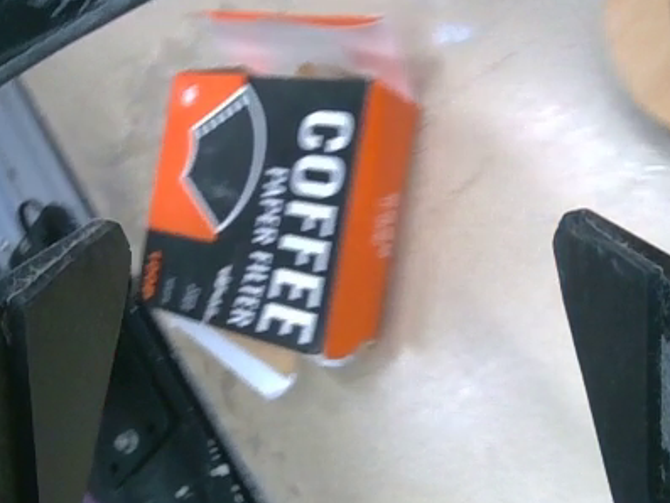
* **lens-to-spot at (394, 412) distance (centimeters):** 37
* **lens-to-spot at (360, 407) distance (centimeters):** 38
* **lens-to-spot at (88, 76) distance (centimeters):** 55
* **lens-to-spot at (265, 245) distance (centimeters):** 36
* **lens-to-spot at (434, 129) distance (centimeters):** 38
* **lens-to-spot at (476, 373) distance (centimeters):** 35
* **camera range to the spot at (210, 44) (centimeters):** 48
